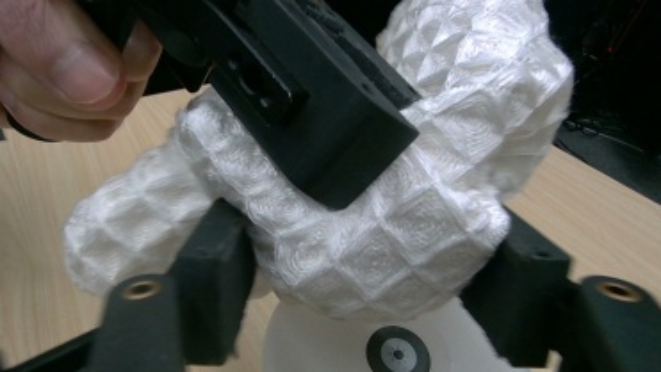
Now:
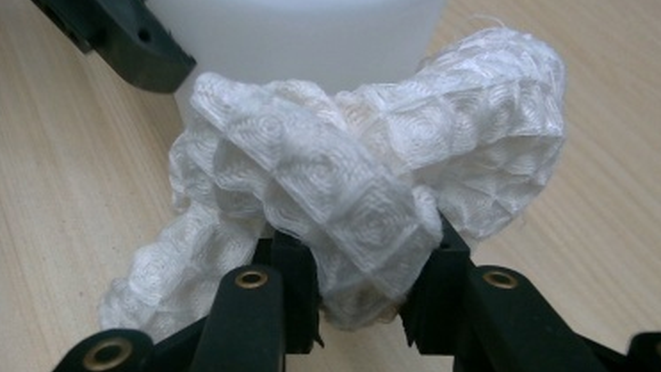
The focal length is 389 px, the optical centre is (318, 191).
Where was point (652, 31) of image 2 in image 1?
[652, 276]
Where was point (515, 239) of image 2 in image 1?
out of view
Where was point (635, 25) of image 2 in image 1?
[634, 271]
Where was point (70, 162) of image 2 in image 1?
out of view
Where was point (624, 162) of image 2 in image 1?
out of view
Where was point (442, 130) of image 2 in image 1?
moved
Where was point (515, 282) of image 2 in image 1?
on the gripper
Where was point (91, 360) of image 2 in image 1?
on the gripper
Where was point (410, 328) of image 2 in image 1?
on the gripper
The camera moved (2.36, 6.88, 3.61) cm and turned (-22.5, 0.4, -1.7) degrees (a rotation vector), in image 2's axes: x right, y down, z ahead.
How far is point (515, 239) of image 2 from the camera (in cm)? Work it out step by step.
In image 1: out of view, so can't triangulate
Estimated depth ~ 18.9 cm
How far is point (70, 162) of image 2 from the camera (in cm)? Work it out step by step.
In image 1: out of view, so can't triangulate
Estimated depth ~ 18.2 cm
